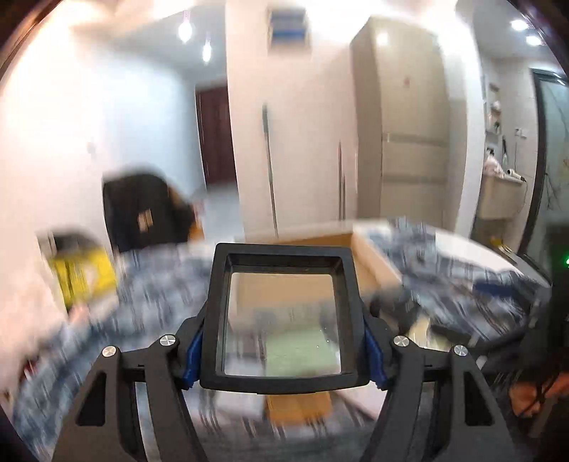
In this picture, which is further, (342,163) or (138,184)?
(342,163)

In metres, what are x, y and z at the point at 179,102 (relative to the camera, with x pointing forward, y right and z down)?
(2.817, -1.761, -2.291)

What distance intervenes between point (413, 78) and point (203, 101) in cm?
395.4

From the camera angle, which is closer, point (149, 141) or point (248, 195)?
point (248, 195)

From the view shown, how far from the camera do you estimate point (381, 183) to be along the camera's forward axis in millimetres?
1173

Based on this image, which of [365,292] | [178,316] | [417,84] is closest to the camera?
[365,292]

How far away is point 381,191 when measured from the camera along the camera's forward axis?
47.34 inches

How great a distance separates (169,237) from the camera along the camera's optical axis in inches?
50.78

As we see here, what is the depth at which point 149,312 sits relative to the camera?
0.281m

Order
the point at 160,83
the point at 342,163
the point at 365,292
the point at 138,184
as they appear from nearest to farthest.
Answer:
the point at 365,292
the point at 138,184
the point at 342,163
the point at 160,83

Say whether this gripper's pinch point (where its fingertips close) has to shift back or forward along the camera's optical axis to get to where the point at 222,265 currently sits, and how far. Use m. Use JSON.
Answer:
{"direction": "back", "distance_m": 0.031}

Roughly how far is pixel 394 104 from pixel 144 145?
259.8 centimetres

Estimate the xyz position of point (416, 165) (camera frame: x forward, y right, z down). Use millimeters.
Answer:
(1100, 804, -450)

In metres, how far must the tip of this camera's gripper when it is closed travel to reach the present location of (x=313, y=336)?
0.142

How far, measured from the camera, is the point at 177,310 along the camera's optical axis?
31.0 centimetres

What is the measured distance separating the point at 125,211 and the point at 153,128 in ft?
5.954

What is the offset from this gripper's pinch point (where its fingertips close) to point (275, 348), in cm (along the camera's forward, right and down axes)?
(10.0, -1.0, 9.1)

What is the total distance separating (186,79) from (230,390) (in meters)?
4.499

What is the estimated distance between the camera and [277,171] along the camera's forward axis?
1.604 m

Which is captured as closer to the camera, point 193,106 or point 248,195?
point 248,195

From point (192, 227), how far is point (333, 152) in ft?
3.856

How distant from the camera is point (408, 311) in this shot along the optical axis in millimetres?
241

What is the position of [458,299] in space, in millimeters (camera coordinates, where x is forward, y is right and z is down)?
(258, 280, 96)

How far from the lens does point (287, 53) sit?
3.888 ft

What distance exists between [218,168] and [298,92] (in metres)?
3.141

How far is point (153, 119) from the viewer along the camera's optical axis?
2.169m

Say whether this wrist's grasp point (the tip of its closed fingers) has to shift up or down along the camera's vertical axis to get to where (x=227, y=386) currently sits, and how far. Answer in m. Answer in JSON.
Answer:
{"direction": "down", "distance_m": 0.021}
